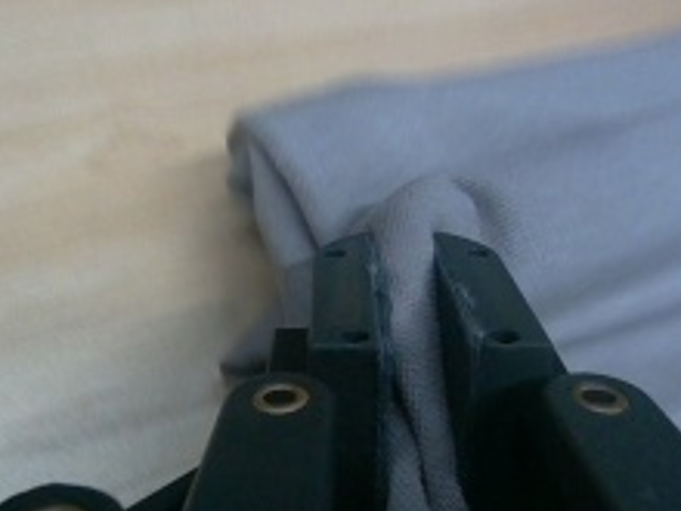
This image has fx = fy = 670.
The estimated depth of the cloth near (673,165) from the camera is 0.154 m.
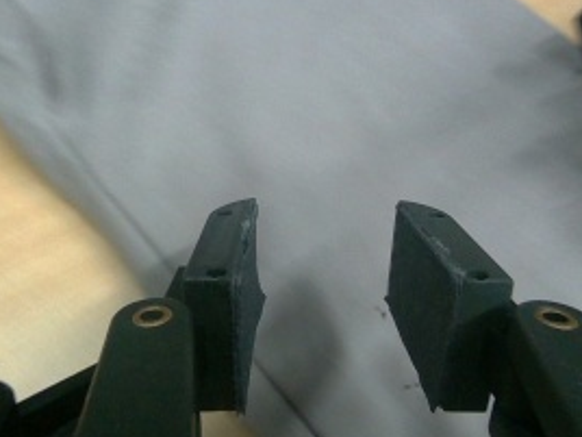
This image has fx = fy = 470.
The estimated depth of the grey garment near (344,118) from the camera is 0.184 m.
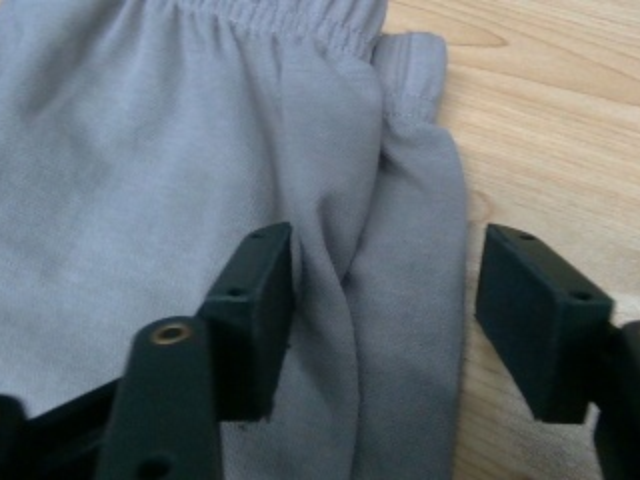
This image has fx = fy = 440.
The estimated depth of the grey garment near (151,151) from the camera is 0.124 m.
